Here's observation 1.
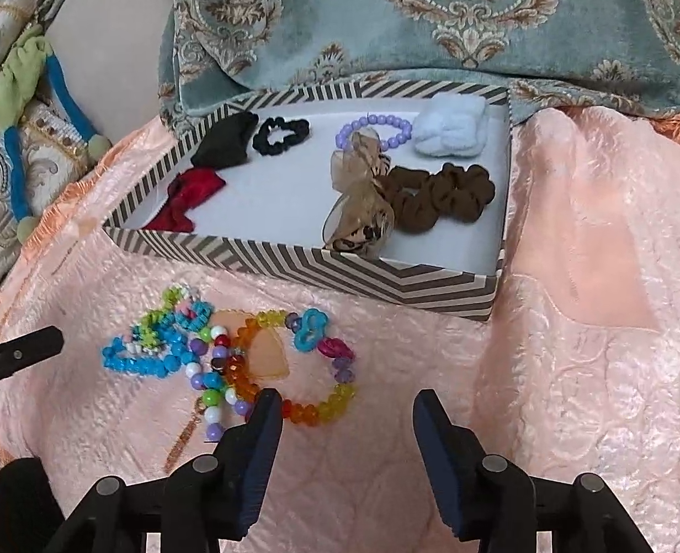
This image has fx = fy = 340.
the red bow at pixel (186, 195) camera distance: 0.29 m.
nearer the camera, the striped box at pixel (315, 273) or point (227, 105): The striped box at pixel (315, 273).
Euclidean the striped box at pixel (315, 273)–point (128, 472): 0.16 m.
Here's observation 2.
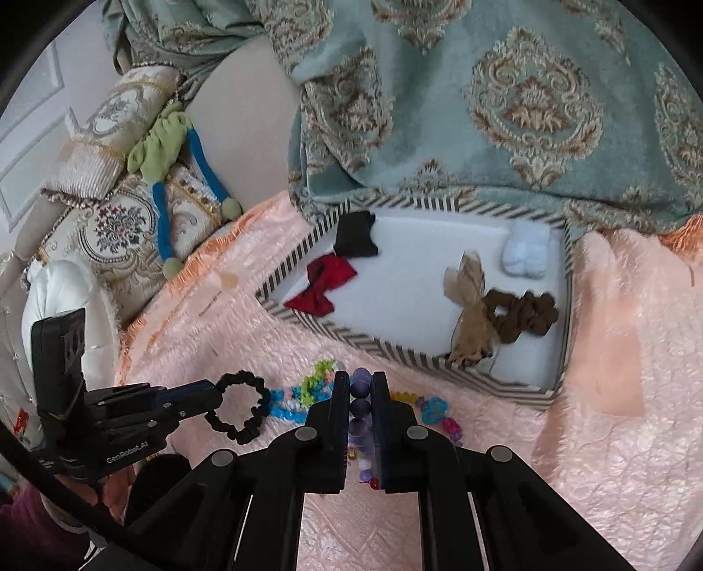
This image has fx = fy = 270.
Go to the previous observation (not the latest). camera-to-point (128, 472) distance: 0.14 m.
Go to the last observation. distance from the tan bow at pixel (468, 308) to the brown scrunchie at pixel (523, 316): 0.05 m.
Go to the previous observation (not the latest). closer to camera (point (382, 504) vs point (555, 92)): Point (382, 504).
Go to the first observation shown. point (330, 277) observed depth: 0.18 m.
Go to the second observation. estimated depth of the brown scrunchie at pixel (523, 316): 0.19 m.
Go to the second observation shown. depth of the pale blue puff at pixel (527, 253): 0.22 m.
